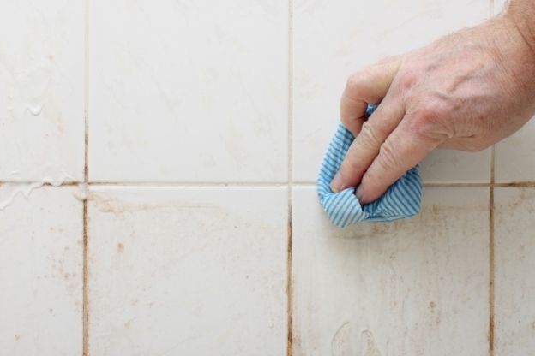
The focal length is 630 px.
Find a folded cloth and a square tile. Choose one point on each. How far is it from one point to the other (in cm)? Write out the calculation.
Folded cloth: at (346, 198), depth ≈ 46.9 cm
Square tile: at (187, 285), depth ≈ 49.8 cm
Offset across the image ≈ 13.7 cm
Depth offset = 49.8 − 46.9 = 2.9 cm
Distance = √(offset across the image² + depth offset²) = √(13.7² + 2.9²) = 14.0 cm
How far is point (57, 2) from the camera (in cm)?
49.2
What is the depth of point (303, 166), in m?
0.499
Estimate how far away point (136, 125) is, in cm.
49.6
